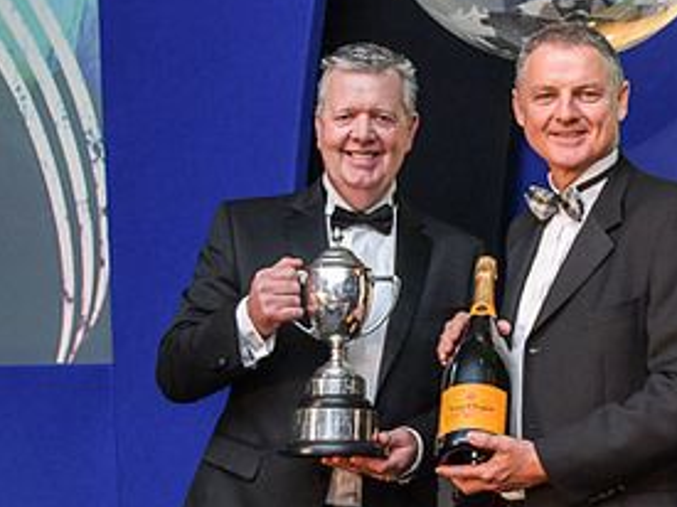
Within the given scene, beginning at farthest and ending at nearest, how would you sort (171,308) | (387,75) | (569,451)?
(171,308) → (387,75) → (569,451)

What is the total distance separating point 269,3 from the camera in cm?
435

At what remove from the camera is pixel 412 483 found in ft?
10.0

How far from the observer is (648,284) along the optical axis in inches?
105

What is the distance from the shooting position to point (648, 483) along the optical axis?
262 centimetres

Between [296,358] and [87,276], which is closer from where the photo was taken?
[296,358]

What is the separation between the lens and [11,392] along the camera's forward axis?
5313mm

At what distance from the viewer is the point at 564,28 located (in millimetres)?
2753

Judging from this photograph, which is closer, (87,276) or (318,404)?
(318,404)

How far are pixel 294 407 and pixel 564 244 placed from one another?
583mm

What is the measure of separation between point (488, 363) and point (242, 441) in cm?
56

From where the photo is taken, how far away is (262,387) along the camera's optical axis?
122 inches

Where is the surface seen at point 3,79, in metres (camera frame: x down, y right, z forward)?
(-0.52, -0.99, 5.41)

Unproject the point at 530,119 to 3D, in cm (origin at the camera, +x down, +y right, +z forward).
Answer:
(-21, 30, 274)

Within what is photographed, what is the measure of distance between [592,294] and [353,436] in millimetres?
435

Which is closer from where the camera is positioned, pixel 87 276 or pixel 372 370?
pixel 372 370

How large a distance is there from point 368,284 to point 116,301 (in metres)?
2.07

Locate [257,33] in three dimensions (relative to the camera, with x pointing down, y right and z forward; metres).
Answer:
(-0.54, -0.20, 4.38)

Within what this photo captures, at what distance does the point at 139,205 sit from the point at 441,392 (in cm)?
199

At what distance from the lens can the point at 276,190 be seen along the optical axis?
14.0ft

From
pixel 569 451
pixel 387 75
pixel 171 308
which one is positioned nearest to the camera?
pixel 569 451

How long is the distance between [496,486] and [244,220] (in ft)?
2.60

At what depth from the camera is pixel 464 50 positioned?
4066mm
